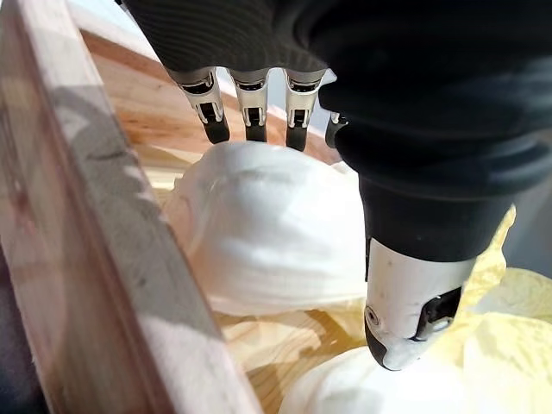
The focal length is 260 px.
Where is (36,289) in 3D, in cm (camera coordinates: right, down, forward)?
(-8.6, 2.6, 8.9)

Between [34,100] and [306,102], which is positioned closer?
[34,100]

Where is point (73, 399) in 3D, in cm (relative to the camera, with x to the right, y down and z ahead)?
(-6.9, 6.1, 8.4)

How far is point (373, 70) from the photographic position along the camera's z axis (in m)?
0.046

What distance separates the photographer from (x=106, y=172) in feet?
0.241

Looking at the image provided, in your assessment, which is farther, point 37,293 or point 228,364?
point 37,293

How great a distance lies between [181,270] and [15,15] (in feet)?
0.327

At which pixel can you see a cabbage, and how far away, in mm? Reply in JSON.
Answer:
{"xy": [263, 233], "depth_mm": 104}

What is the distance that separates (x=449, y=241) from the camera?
0.062 meters

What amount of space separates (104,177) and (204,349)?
0.179ft

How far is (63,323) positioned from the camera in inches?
3.19

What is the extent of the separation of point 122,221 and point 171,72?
64 millimetres

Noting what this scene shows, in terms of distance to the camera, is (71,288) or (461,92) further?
(71,288)

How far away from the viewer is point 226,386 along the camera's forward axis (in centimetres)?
6.5

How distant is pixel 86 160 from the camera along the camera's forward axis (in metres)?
0.072

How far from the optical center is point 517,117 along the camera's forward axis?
0.133 ft

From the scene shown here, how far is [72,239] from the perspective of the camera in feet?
0.240

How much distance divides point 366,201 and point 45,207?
3.82 inches
